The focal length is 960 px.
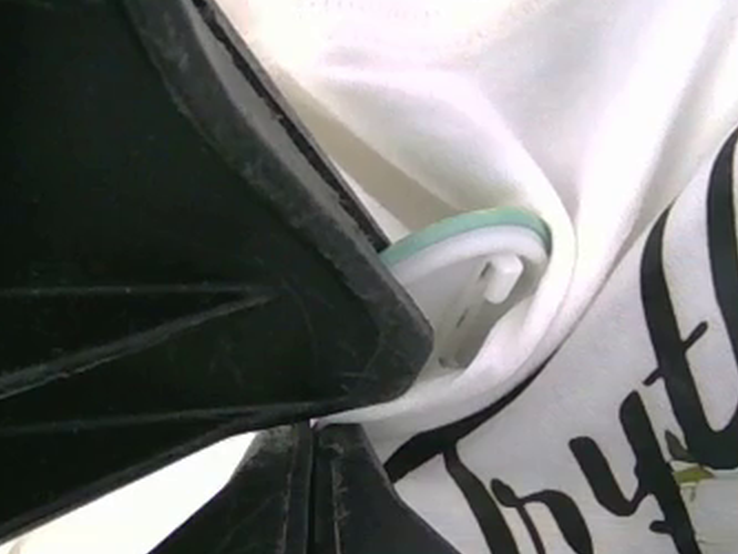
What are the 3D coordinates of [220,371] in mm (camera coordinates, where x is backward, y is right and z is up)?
(-109, -17, -11)

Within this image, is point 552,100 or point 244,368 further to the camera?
point 552,100

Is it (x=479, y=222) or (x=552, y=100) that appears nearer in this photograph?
(x=479, y=222)

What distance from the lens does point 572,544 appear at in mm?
152

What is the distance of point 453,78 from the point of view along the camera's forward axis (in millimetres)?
157

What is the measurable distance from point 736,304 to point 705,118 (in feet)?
0.095

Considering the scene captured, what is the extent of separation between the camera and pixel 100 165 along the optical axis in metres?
0.077

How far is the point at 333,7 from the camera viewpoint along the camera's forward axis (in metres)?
0.161

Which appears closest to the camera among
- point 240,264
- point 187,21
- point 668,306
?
point 187,21

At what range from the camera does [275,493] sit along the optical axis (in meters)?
0.107

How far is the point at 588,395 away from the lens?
0.151m

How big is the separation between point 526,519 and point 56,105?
0.110 metres

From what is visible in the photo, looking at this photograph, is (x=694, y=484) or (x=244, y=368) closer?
(x=244, y=368)

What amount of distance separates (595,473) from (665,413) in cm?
1.5

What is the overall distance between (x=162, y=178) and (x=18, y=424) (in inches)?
1.40

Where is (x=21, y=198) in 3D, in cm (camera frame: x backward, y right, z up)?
(-7.6, -2.8, 0.6)

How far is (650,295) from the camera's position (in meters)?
0.148

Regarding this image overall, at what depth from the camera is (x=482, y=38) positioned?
0.162 metres

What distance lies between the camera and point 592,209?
0.151 meters

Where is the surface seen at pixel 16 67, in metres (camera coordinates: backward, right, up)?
(-0.066, -0.024, 0.014)

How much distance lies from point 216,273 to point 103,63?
1.21 inches

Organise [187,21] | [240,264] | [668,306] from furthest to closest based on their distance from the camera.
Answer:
[668,306] → [240,264] → [187,21]

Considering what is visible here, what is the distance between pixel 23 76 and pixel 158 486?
12.6 cm
